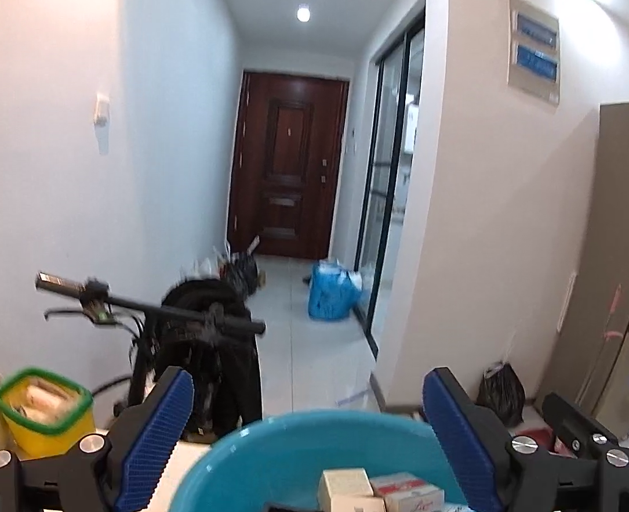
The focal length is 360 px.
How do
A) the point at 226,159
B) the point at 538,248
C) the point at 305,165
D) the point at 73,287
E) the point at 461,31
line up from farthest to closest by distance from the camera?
the point at 305,165 → the point at 226,159 → the point at 538,248 → the point at 461,31 → the point at 73,287

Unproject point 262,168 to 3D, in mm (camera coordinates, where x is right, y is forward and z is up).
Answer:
(-575, 3895, 989)

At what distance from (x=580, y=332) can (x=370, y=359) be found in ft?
4.283

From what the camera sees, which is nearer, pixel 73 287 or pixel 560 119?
pixel 73 287

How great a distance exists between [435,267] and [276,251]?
9.260ft

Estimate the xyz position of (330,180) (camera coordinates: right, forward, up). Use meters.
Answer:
(0.178, 3.979, 0.857)

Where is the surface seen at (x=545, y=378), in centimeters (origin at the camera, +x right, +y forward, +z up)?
(131.2, 162.1, -66.9)

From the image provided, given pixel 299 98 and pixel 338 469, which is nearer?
pixel 338 469

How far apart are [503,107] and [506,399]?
4.511 ft

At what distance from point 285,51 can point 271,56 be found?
162 millimetres

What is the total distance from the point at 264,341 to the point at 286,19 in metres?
2.703

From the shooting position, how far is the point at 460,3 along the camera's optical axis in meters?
1.187

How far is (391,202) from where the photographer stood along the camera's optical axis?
7.554 feet

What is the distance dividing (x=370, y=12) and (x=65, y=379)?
9.753 feet

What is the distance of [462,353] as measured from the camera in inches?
62.19

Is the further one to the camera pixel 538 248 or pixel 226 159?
pixel 226 159

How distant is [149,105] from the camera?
4.579 ft

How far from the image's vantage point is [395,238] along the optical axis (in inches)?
90.22

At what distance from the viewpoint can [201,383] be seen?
1100mm

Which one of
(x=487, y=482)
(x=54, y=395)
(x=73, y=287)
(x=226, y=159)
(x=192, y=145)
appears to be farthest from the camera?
(x=226, y=159)

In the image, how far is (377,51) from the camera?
2.612 meters

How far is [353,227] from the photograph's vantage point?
327.9cm

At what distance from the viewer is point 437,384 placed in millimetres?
102
